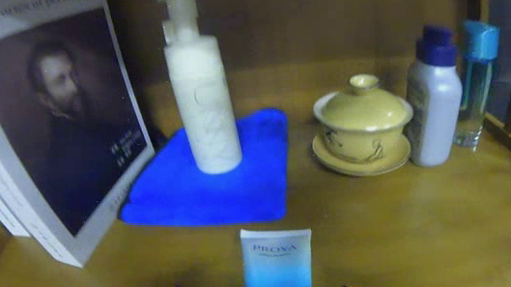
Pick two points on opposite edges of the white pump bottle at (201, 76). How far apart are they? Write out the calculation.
True size ≈ 4.0 cm
Edges: (171, 84), (224, 71)
Size in the image = √((224 - 171)² + (84 - 71)²) = 55 px
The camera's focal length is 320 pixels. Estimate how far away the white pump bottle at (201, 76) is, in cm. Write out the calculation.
Distance from the camera = focal length × true size / size in the image = 320 × 4.0 / 55 = 23.3 cm
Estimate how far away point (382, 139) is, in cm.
22.8
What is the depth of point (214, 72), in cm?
22.0
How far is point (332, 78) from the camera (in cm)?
33.1
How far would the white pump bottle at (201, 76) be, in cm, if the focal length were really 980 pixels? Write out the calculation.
Distance from the camera = focal length × true size / size in the image = 980 × 4.0 / 55 = 71.3 cm
